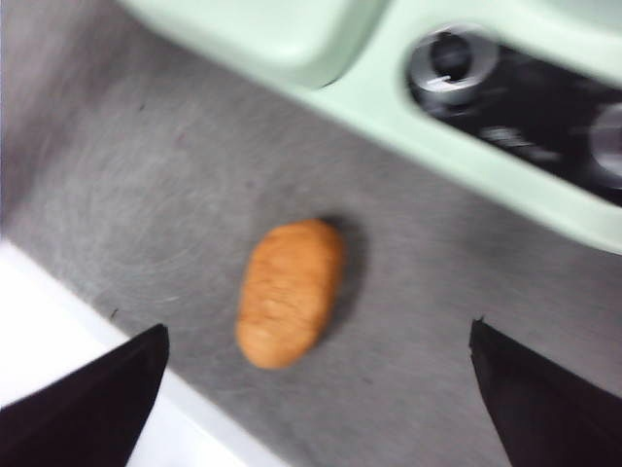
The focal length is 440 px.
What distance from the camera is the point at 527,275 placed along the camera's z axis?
0.831ft

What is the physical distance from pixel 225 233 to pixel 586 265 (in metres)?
0.225

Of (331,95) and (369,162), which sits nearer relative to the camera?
(331,95)

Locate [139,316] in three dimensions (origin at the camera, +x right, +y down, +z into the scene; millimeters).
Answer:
(-132, 62, 323)

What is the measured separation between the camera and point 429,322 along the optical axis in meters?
0.266

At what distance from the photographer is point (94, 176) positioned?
34.6cm

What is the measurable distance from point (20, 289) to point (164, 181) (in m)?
0.156

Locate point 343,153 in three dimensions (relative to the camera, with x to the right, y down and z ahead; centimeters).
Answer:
(1.6, -5.3, 29.1)

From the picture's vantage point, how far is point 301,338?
0.243 meters

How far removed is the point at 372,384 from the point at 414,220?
10.5cm

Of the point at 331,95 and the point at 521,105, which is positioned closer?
the point at 521,105

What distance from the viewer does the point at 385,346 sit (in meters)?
0.272

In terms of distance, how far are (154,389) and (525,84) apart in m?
0.203

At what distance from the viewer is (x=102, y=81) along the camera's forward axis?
352mm

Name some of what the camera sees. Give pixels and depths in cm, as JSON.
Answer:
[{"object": "potato", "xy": [289, 293], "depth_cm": 24.4}]

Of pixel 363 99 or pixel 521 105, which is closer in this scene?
pixel 521 105

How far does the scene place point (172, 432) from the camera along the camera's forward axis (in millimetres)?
307

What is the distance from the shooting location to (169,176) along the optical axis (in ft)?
1.071
